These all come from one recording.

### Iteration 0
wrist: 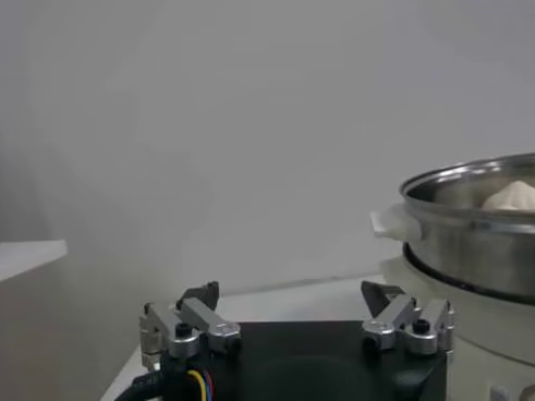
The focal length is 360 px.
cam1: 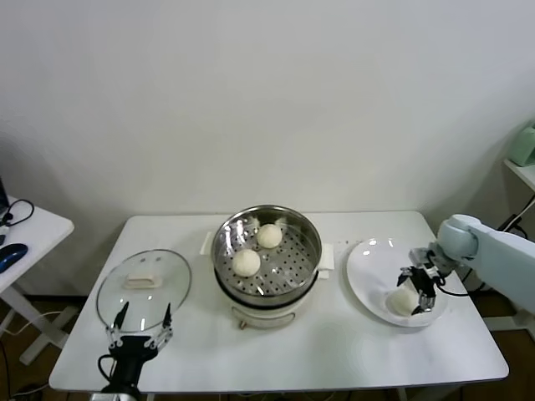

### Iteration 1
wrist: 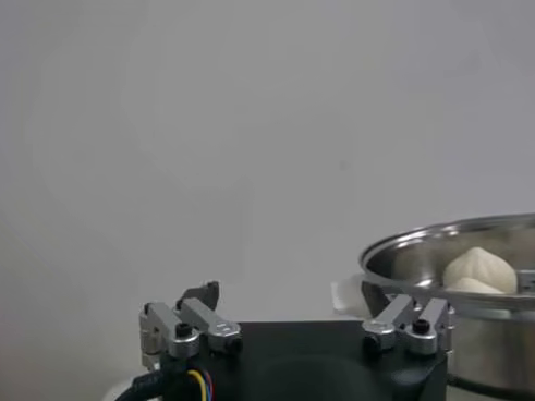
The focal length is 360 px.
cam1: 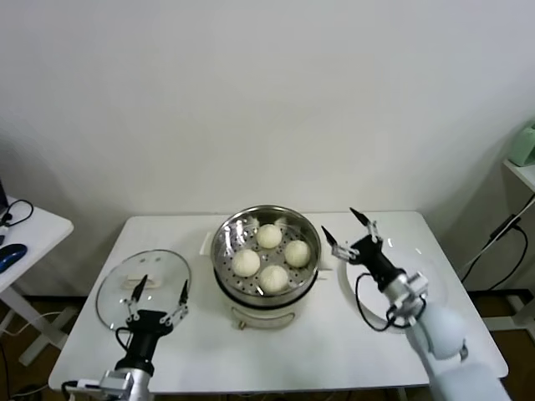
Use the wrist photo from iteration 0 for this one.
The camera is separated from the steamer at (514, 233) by 25 centimetres.
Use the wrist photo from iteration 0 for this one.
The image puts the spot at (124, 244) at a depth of 73 centimetres.
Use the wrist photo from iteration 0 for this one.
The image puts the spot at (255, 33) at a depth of 63 centimetres.
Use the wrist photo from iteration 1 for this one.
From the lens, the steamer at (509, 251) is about 43 centimetres away.
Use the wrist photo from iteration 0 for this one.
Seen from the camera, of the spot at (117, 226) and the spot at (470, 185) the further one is the spot at (117, 226).
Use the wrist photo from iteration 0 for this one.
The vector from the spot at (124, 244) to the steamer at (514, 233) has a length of 67 centimetres.
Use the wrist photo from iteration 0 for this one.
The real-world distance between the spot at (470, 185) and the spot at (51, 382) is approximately 94 centimetres.
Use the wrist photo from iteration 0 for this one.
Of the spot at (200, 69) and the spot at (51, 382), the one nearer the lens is the spot at (200, 69).
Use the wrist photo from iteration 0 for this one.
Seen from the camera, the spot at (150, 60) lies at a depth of 65 centimetres.
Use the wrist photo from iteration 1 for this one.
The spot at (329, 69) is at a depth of 63 centimetres.
